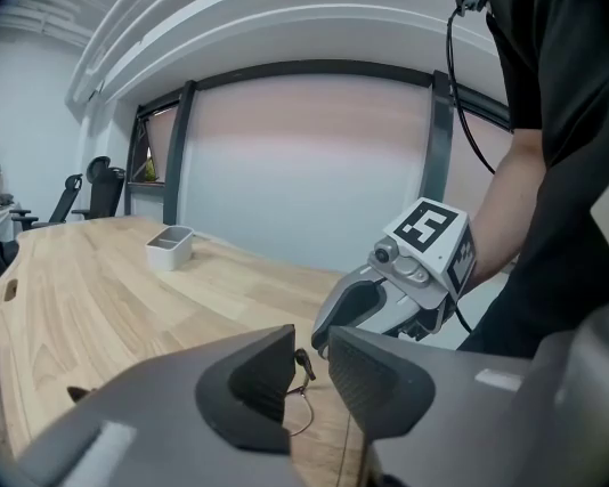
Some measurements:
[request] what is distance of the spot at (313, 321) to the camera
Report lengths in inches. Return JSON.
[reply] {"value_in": 12.8}
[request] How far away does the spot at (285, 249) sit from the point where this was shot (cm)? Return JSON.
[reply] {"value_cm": 104.9}
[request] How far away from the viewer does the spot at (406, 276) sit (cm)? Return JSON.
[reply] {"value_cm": 15.1}
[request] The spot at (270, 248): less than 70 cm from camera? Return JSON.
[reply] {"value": false}
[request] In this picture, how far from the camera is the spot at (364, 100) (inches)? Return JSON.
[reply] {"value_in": 30.0}
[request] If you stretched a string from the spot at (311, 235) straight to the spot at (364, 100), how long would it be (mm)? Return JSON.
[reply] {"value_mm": 830}
